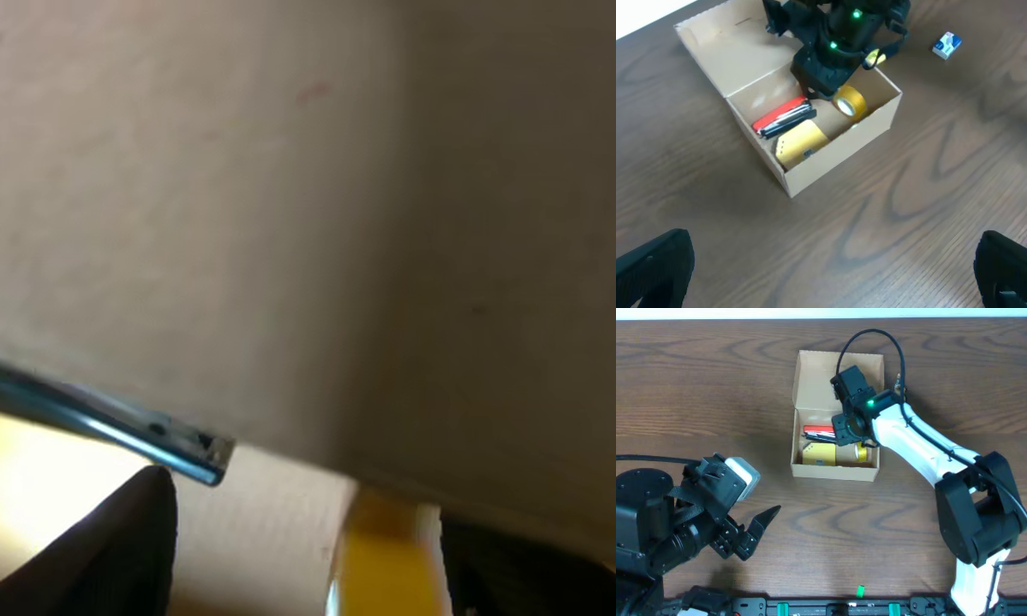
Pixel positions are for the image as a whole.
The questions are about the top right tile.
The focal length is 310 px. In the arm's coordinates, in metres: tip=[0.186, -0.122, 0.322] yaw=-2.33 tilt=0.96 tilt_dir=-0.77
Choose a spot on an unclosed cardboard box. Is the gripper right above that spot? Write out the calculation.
Unclosed cardboard box: pixel (839, 152)
Going straight down, the gripper lands at: (826, 291)
Gap right in the image ≈ 0.016 m
Gap up in the image ≈ 0.171 m
Image right, in the arm's axes = (cos(yaw), sin(yaw)) = (cos(-2.33), sin(-2.33)) = (-0.688, -0.725)
Image up, in the arm's axes = (-sin(yaw), cos(yaw)) = (0.725, -0.688)
Move = gap right * image right + gap up * image up = 0.016 * (-0.688, -0.725) + 0.171 * (0.725, -0.688) = (0.113, -0.129) m
Target = tip + move = (0.186, -0.122) + (0.113, -0.129) = (0.299, -0.251) m
Distance to move = sqrt(0.113^2 + (-0.129)^2) = 0.171 m
Lined up (within 0.02 m)? 0.171 >= 0.02, so no
